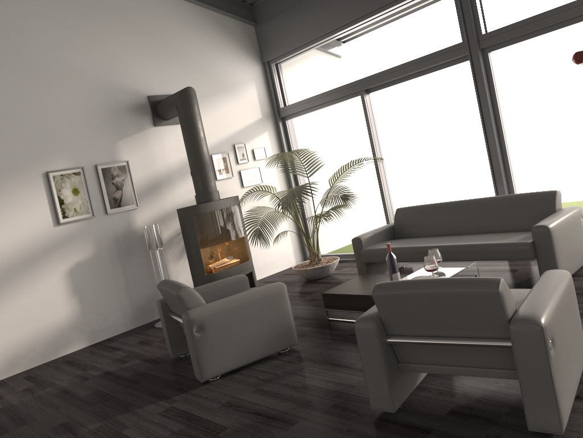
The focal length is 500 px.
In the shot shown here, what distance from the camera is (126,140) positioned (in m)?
6.01

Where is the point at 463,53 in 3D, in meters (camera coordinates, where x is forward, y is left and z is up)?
(5.40, -1.84, 1.55)

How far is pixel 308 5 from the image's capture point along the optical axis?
6750 mm

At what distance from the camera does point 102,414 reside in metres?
3.51

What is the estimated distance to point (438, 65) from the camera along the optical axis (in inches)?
227

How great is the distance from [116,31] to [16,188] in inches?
88.1

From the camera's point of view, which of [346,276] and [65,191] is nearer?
[65,191]

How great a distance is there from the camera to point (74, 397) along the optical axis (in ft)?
13.0

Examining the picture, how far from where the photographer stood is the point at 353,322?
14.3 ft

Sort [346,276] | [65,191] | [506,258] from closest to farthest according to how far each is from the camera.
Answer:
[506,258] < [65,191] < [346,276]

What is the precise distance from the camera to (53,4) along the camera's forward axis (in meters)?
5.60

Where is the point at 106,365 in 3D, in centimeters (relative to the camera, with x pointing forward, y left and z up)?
(462, 170, -152)

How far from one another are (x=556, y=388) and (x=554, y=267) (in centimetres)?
216

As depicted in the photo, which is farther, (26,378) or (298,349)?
(26,378)

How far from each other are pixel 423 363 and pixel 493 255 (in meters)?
2.04

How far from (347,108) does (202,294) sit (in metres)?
5.30

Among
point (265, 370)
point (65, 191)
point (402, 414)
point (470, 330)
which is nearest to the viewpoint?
point (470, 330)

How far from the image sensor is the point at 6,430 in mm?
3596

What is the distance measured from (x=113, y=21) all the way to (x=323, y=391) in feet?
16.4

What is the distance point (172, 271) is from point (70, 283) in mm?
1212

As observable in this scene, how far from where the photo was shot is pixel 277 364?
12.3 feet

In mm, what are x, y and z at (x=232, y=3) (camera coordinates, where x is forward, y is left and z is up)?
(7314, 863, 2833)

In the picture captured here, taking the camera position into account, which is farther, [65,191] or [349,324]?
[65,191]
